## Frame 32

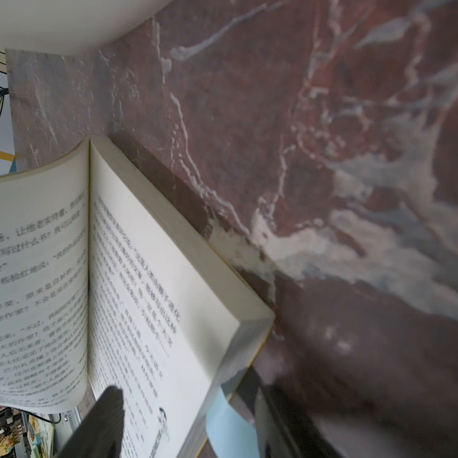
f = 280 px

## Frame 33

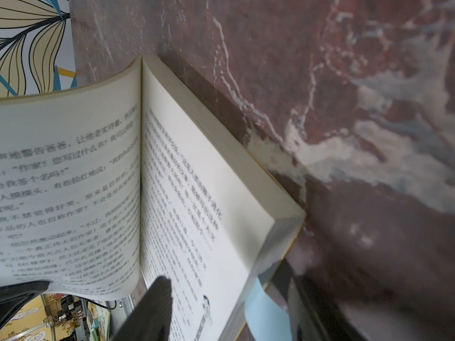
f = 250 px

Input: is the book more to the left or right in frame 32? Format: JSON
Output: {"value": "left"}
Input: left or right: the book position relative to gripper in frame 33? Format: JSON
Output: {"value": "left"}
